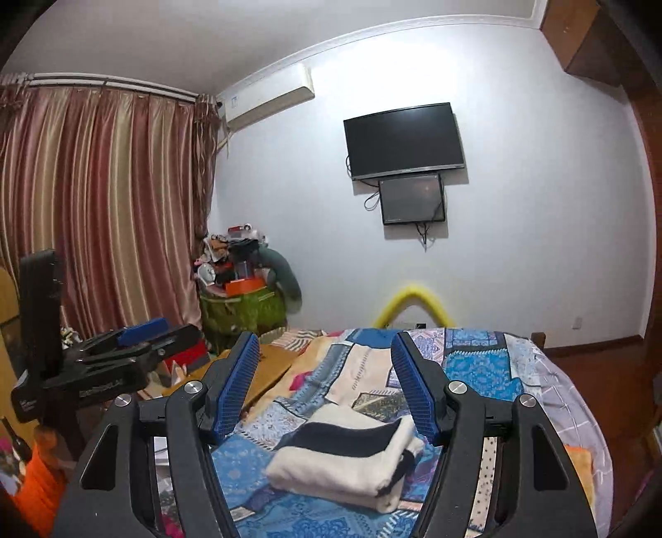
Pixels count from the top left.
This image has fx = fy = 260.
dist the surface at 521,312 to the surface at 149,365: 183 centimeters.
dist the surface at 527,203 to the surface at 301,186: 158 centimeters.
dist the surface at 426,425 to the surface at 446,237: 158 centimeters.
distance from camera to the surface at 426,425: 7 centimeters.
